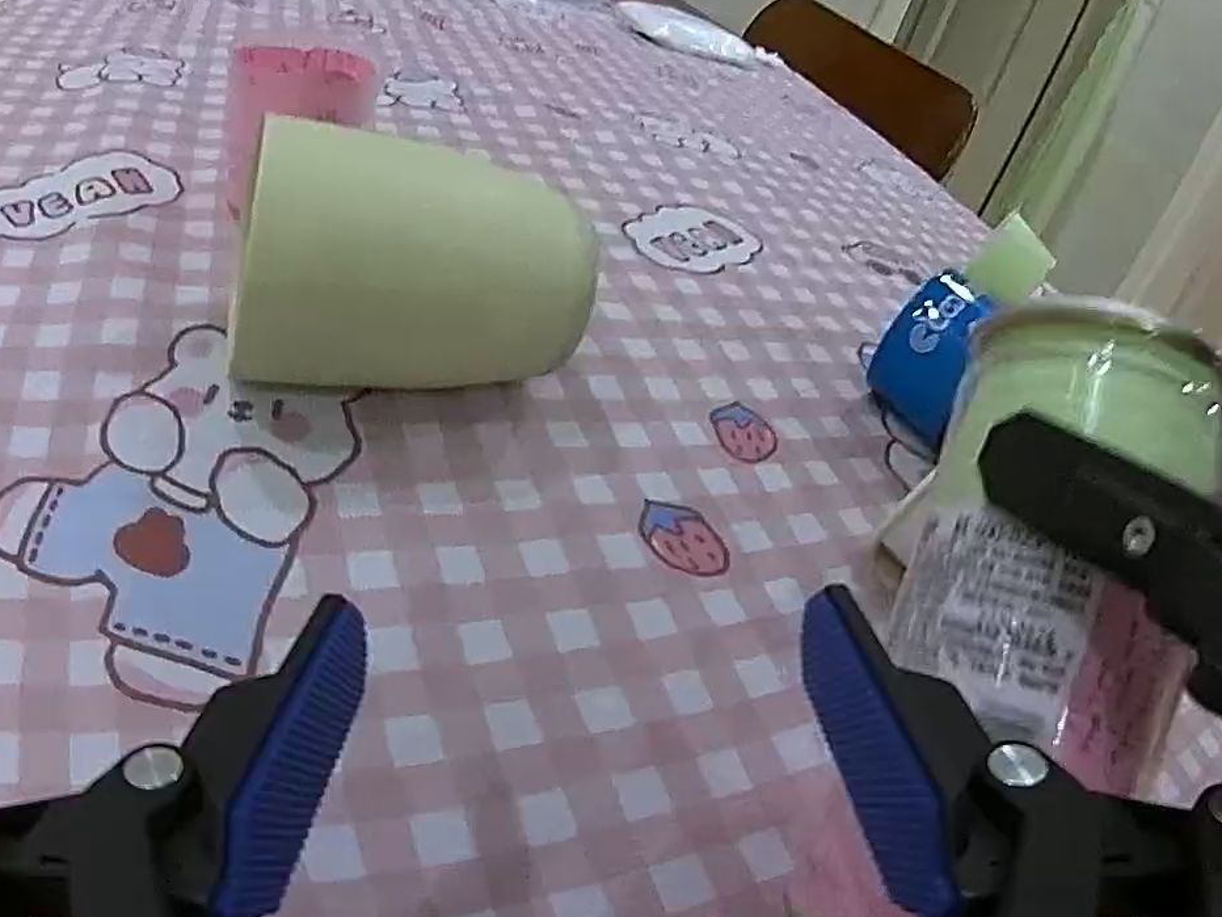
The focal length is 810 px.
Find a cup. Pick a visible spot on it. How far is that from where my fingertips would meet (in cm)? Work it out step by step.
Where the fingertips would meet: at (576, 609), depth ≈ 13.1 cm
Cup: at (394, 263), depth ≈ 20.9 cm
Ahead = object depth - fingertip depth = 20.9 - 13.1 = 7.8 cm
Right of the fingertips ≈ -4.9 cm
Down from the fingertips ≈ -7.1 cm
Total distance = √(ahead² + right² + down²) = √(7.8² + (-4.9)² + (-7.1)²) = 11.6 cm
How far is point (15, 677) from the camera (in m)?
0.142
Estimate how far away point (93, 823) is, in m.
0.061
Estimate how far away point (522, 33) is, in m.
0.658
